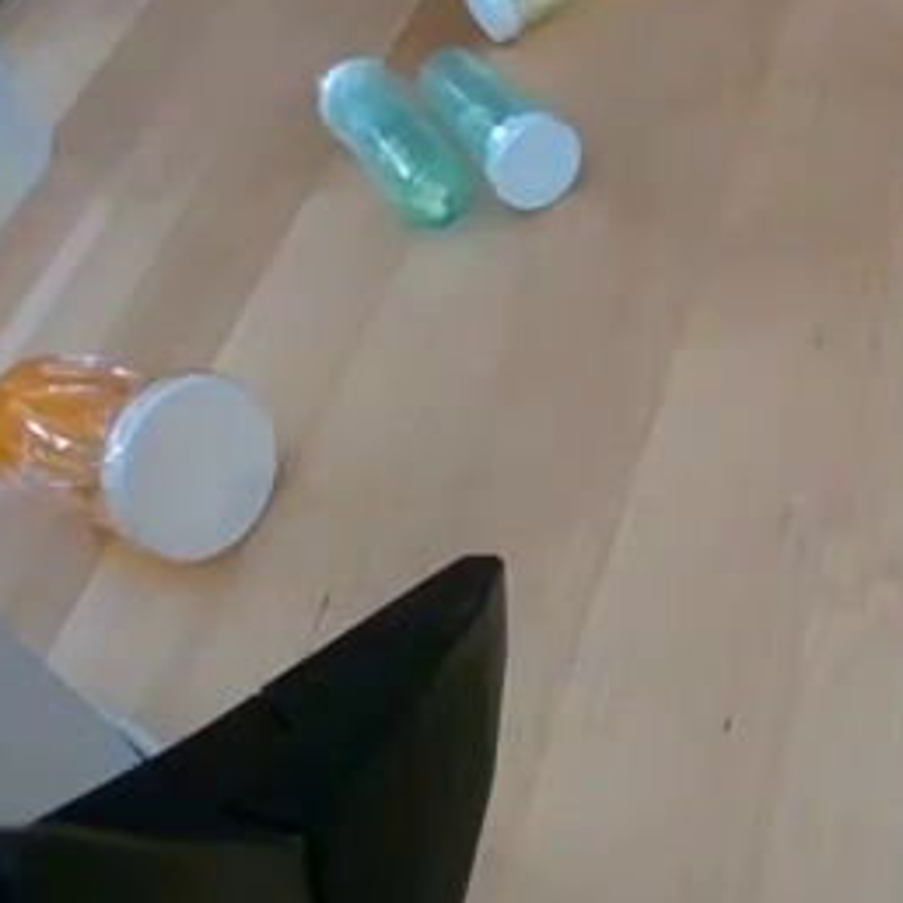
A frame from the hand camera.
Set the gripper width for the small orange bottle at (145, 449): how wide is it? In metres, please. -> 0.039 metres
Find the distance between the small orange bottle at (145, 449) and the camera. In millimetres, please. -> 265 millimetres
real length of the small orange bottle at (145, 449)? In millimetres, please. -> 74 millimetres
